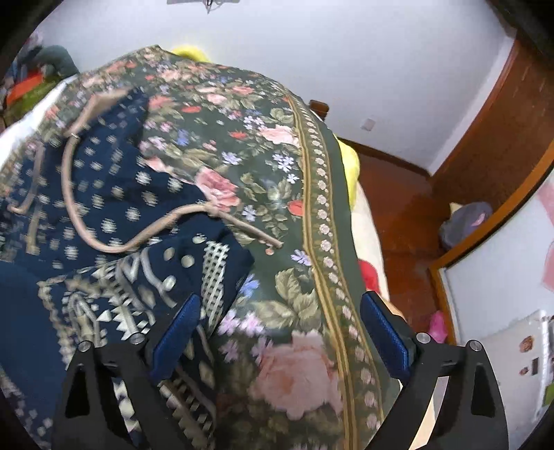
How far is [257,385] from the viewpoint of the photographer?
0.100m

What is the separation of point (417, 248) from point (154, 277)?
1.322 m

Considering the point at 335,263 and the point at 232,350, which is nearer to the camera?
the point at 232,350

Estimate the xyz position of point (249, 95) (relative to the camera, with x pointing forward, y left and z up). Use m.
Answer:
(0.315, 0.053, 0.243)

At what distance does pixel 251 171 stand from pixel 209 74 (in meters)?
0.354

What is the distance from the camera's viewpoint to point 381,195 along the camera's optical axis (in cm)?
127.2

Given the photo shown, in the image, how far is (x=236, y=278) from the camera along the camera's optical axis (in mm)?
132

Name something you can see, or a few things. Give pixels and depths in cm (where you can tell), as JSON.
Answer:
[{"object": "grey bag", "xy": [464, 222]}, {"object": "garment", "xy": [104, 215], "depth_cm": 12.9}, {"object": "wooden floor", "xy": [398, 194], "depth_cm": 134.3}, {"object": "bedspread", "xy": [277, 194], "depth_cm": 21.8}, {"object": "beige drawcord", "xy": [145, 235], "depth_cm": 13.1}]

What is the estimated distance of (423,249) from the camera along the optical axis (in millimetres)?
1080

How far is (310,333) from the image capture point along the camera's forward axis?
12.8cm

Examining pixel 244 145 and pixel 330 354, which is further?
pixel 244 145

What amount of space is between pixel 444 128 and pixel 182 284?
206.1cm

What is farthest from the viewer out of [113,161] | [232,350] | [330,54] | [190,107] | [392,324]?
[330,54]

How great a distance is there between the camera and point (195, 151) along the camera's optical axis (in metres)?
0.204

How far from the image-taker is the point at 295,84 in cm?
108.0

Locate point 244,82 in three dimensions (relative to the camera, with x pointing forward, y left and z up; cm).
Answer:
(36.2, 7.4, 31.9)

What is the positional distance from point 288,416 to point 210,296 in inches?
3.47

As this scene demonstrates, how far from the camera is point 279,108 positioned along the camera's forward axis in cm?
31.0
